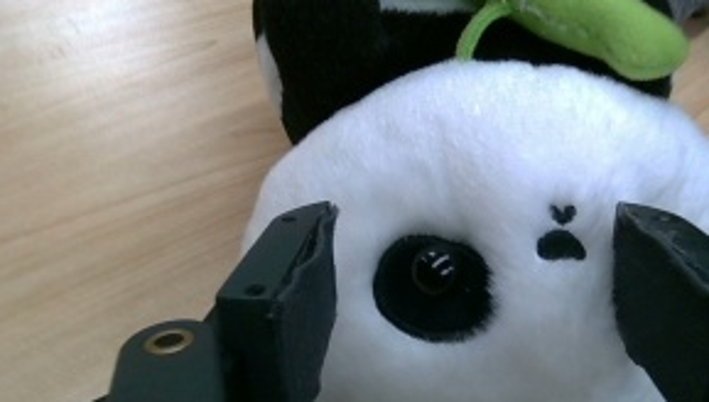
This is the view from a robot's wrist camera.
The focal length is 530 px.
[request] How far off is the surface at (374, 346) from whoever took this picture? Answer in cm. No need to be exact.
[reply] 11 centimeters
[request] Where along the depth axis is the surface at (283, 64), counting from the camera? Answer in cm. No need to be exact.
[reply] 17 centimeters
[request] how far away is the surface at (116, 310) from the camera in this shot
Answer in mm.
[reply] 185 millimeters
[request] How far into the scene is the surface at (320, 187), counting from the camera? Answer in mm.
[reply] 125 millimeters
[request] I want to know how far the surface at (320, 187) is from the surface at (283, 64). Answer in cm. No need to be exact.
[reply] 6 centimeters
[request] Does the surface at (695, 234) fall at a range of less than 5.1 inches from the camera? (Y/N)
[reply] Y
